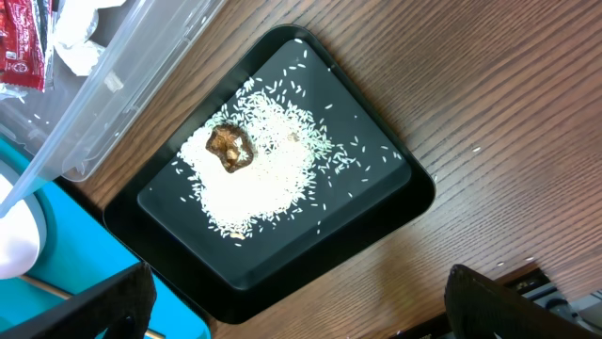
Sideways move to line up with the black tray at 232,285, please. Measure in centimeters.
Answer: 7.9 centimeters to the left
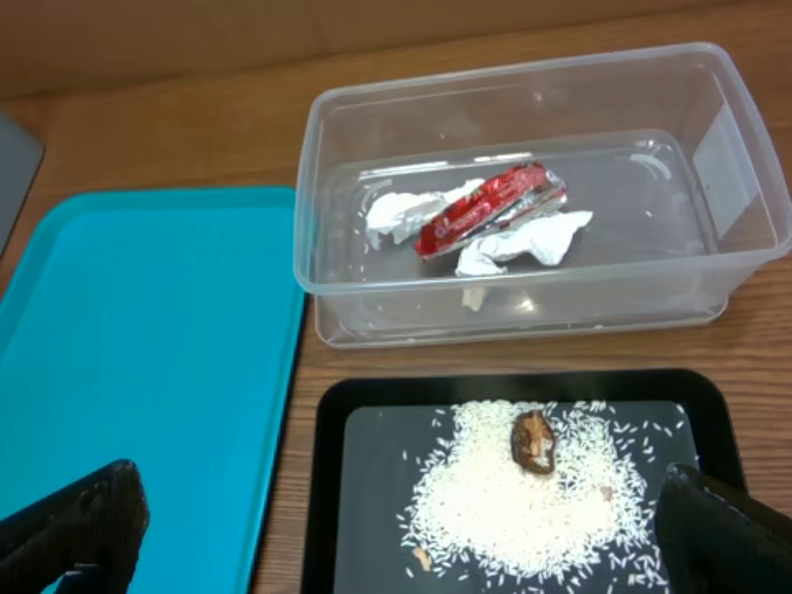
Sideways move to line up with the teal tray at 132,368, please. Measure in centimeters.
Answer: 23.3 centimeters to the left
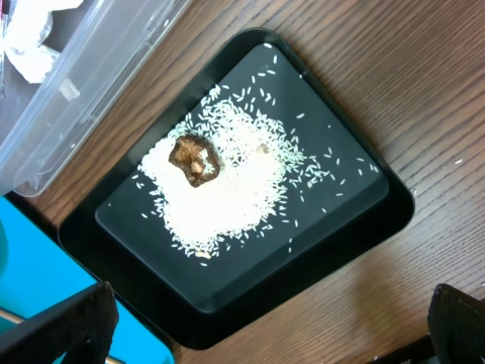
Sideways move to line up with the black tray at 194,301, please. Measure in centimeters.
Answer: 8.5 centimeters to the left
